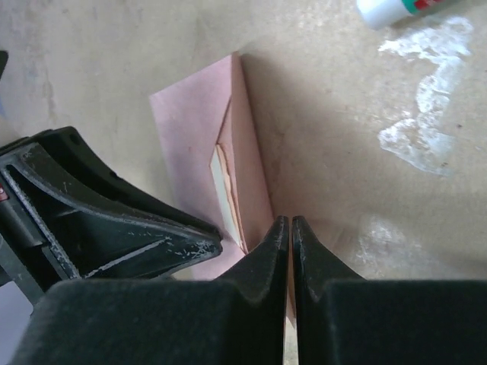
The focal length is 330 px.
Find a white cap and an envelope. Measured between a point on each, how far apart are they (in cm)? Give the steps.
White cap: pixel (376, 15), depth ≈ 11.7 cm
Envelope: pixel (201, 106), depth ≈ 21.6 cm
Difference in the image plane ≈ 9.0 cm
Depth difference = 21.6 − 11.7 = 9.9 cm
Total distance = √(difference in the image plane² + depth difference²) = √(9.0² + 9.9²) = 13.4 cm
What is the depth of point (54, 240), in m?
0.175
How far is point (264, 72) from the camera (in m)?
0.177
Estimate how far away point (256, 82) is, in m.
0.183
